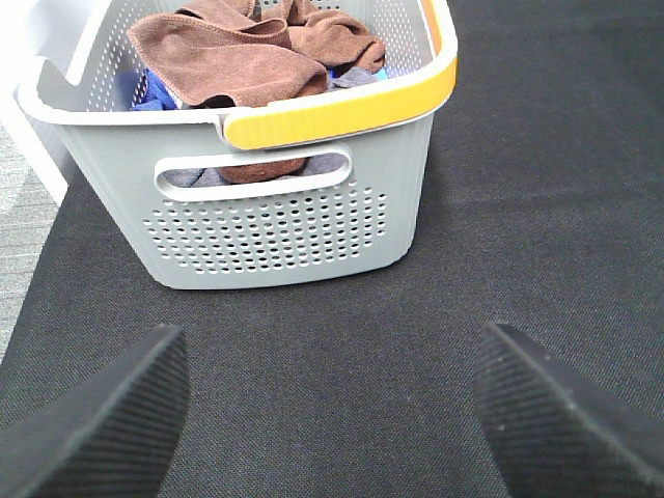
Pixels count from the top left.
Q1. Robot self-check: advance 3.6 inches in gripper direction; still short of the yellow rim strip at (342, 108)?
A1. yes

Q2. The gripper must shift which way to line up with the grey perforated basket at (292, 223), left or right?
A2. left

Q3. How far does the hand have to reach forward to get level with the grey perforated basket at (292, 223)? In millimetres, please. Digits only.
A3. 236

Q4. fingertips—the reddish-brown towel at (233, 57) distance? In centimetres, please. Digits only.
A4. 38.0

